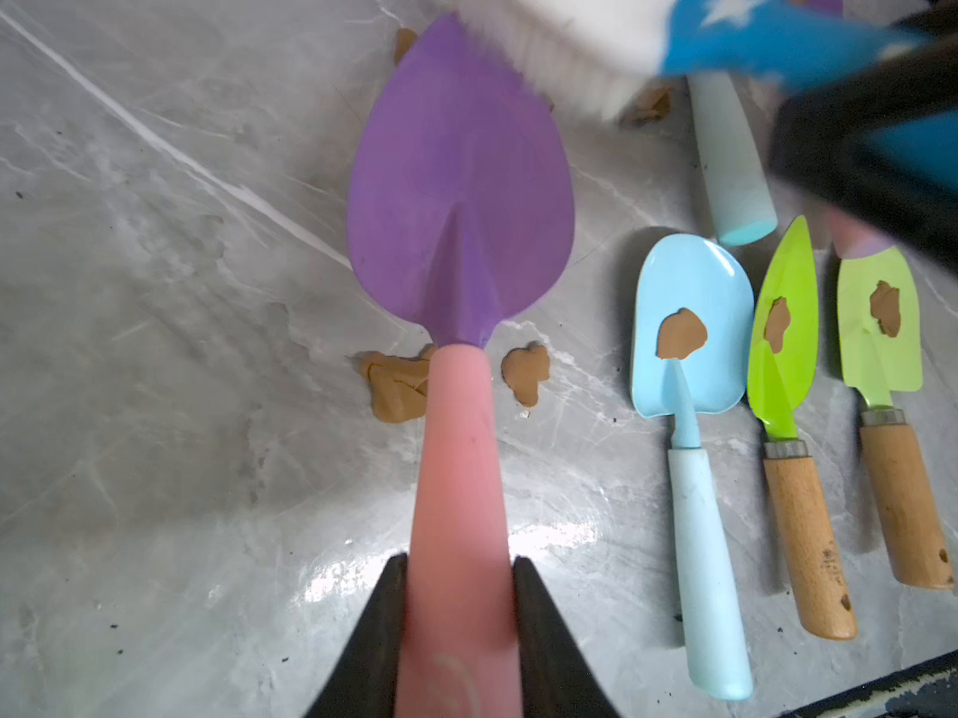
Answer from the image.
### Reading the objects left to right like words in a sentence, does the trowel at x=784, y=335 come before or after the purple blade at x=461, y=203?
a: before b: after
b

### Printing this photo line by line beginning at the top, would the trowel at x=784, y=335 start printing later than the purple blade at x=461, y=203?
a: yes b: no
a

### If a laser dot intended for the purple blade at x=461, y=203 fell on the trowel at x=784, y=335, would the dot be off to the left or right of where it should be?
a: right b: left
a

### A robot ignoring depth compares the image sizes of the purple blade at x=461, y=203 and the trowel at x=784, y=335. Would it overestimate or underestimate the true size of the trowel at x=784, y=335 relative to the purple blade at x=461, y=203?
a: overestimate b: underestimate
b

